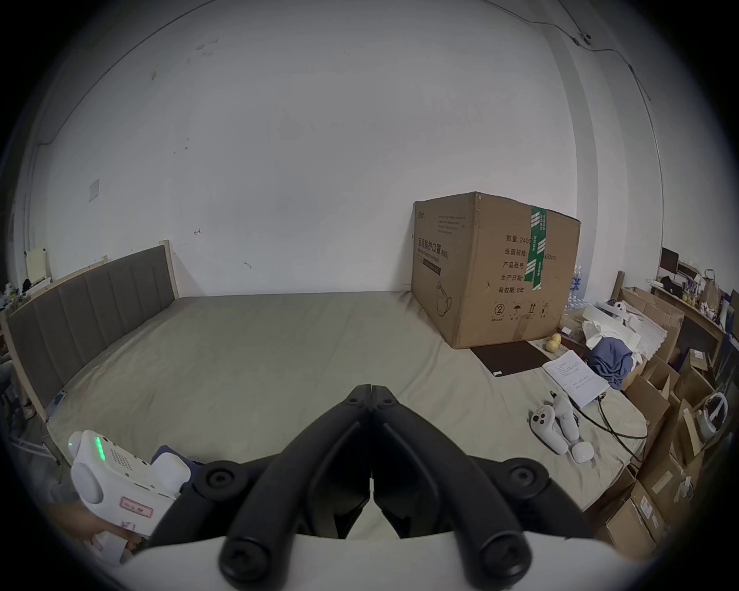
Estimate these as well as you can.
farther from camera: point <373, 208> or point <532, 439>? Return JSON. -> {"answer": "point <373, 208>"}
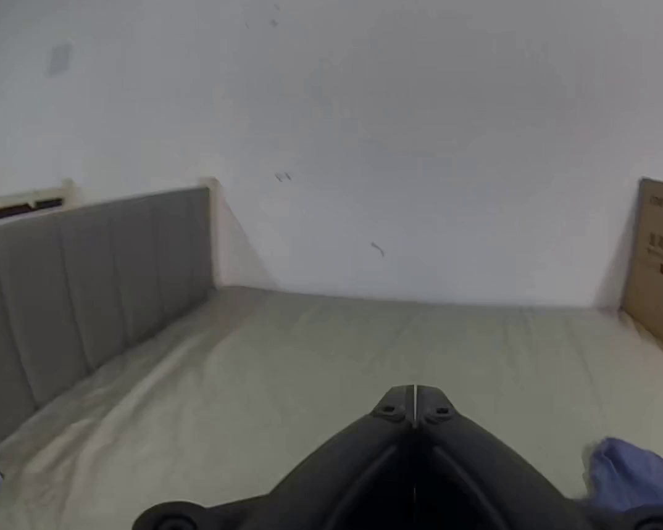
farther from camera: point <539, 79> or point <213, 259>? Return JSON. -> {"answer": "point <213, 259>"}
